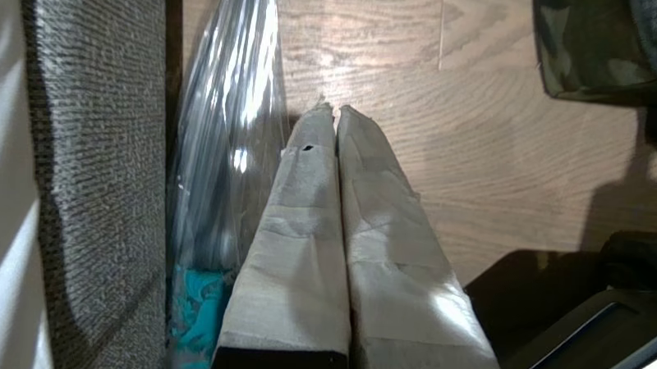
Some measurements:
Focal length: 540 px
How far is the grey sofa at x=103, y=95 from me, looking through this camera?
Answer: Approximately 11.4 inches
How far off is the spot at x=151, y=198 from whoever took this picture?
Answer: Approximately 15.8 inches
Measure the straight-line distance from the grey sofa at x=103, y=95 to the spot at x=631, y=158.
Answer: Approximately 20.9 inches
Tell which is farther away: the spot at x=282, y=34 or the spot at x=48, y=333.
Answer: The spot at x=282, y=34
